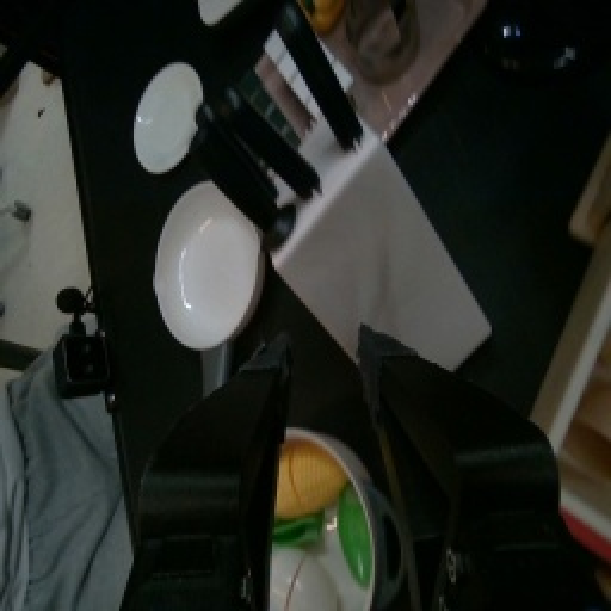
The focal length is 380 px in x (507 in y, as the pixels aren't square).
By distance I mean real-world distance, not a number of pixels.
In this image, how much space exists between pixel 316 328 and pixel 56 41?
1.872 feet

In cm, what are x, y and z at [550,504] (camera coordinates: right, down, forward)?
(4.6, 2.9, 7.1)

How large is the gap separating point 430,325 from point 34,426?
1.901 feet

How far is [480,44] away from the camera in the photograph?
11.37 inches

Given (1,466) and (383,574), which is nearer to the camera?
(383,574)

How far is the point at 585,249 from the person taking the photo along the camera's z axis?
24.5 centimetres

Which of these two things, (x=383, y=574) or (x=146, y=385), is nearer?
(x=383, y=574)

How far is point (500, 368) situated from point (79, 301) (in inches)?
16.53

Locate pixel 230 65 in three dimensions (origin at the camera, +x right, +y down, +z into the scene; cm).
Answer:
(-8.4, -19.4, 40.5)

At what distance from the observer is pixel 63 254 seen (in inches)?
60.39

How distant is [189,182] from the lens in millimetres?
404

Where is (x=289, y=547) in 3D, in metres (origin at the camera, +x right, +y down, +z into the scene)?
(-0.012, 0.131, 0.266)

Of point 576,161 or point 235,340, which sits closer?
point 576,161

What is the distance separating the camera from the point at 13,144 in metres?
1.838

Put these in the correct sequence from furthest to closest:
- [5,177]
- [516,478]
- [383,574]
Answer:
[5,177]
[383,574]
[516,478]

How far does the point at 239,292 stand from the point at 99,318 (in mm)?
199

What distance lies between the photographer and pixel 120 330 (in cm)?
41.3

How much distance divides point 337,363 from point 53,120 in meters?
1.983

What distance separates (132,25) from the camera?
19.41 inches

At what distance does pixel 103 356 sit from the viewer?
39.8 centimetres

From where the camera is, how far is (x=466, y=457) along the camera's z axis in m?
0.072

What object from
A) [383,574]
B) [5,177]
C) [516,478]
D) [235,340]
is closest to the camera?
[516,478]

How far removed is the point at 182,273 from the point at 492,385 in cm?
28.4
